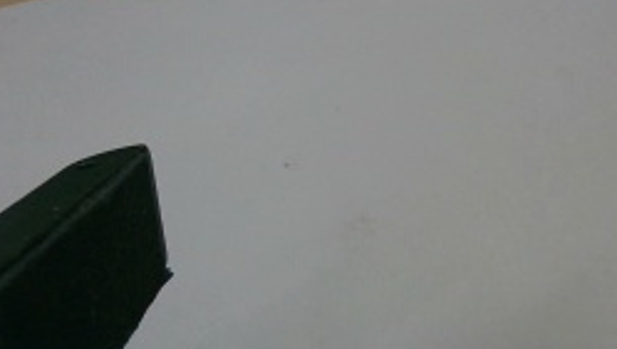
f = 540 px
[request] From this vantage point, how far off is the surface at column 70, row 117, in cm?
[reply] 31.6 cm
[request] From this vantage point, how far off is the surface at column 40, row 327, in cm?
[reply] 6.7 cm
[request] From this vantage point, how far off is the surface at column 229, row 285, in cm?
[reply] 21.4 cm
